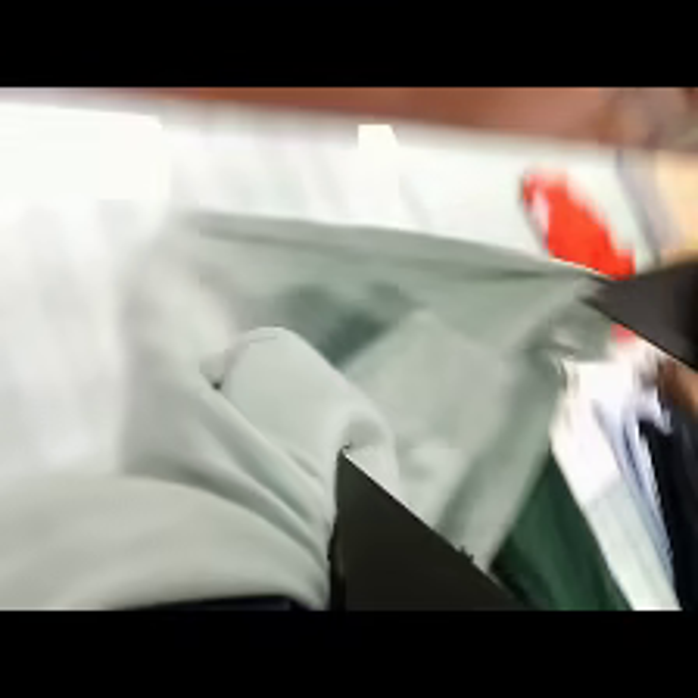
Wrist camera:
[request] So how far away from us is pixel (135, 319) in this picture? Round it. Tell me briefly.
[reply] Along the camera's viewing axis, pixel (135, 319) is 60 cm out.
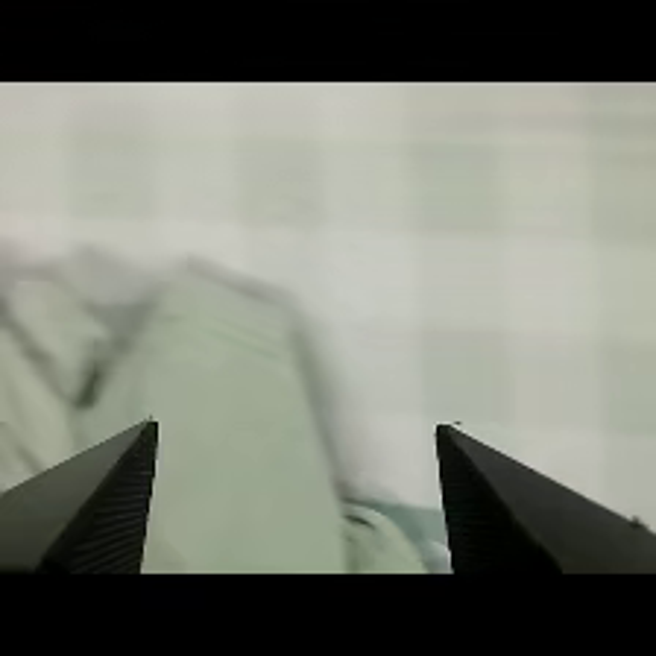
[request] So how far away from us is pixel (200, 136) in this picture? Round it. Tell me briefly.
[reply] Along the camera's viewing axis, pixel (200, 136) is 32 cm out.
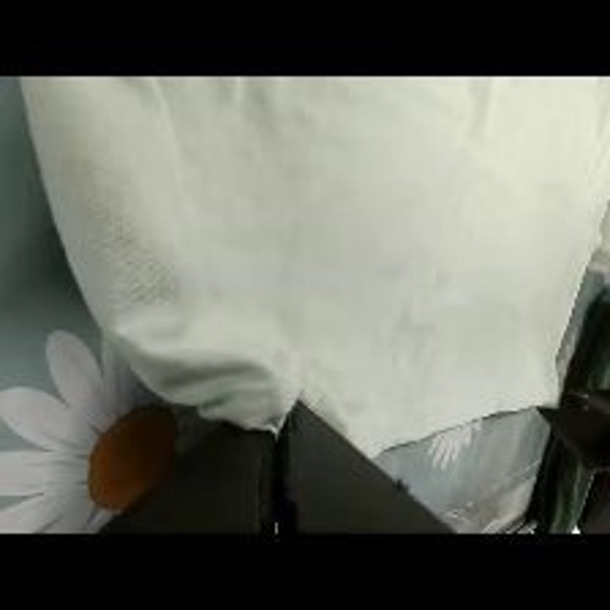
[request] So how far away from us is pixel (39, 265) in this picture? Round it. Tell me briefly.
[reply] Along the camera's viewing axis, pixel (39, 265) is 17 cm out.
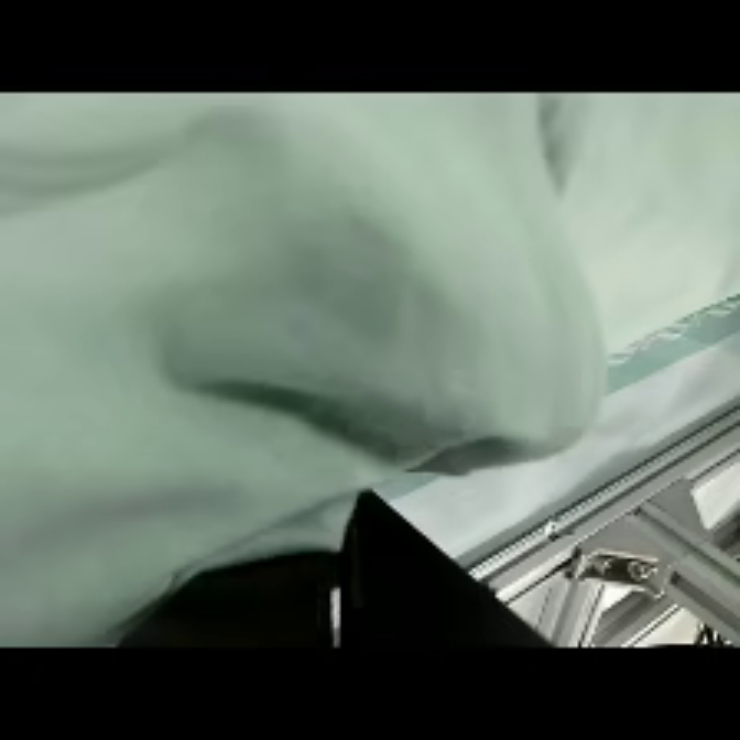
[request] So how far away from us is pixel (576, 517) in this picture? Round it. Tell me briefly.
[reply] Along the camera's viewing axis, pixel (576, 517) is 29 cm out.
